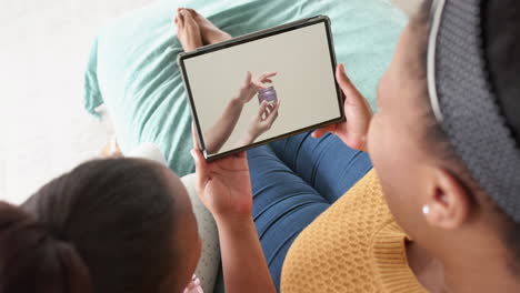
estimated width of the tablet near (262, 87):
0.25 metres
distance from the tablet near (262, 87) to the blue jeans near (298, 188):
0.20 metres
